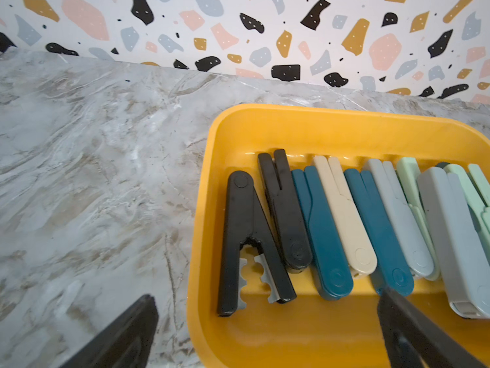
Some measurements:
the yellow box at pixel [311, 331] depth estimate	20.8 centimetres.
in-plane offset from the tool axis to the yellow box	Right by 4.6 centimetres / down by 12.6 centimetres.
